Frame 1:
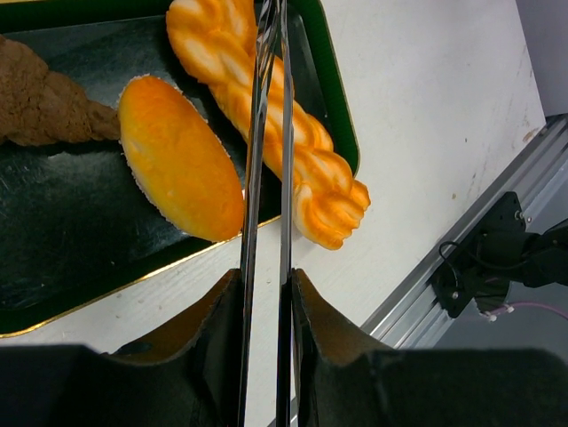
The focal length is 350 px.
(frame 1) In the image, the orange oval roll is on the left.
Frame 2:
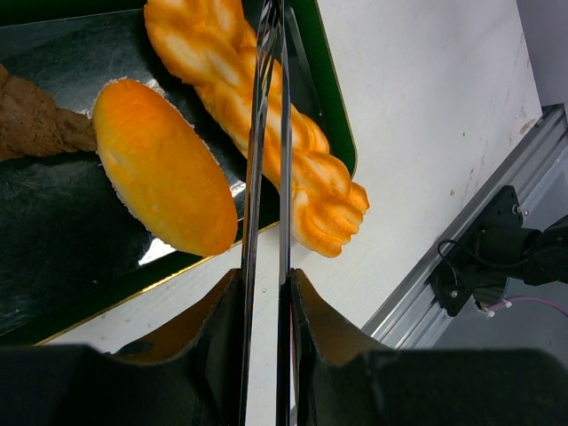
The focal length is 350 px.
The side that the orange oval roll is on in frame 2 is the left.
